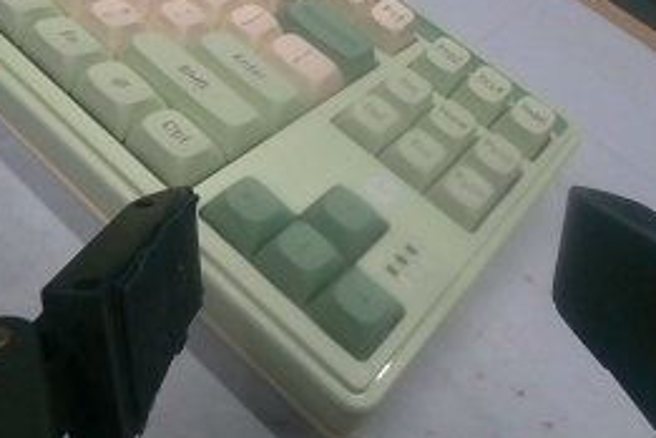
Roughly where is the Ctrl key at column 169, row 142 relative to the camera, in meters? Use x right, y down, z forward for the axes and give x, y, z. (-0.043, -0.017, 0.145)
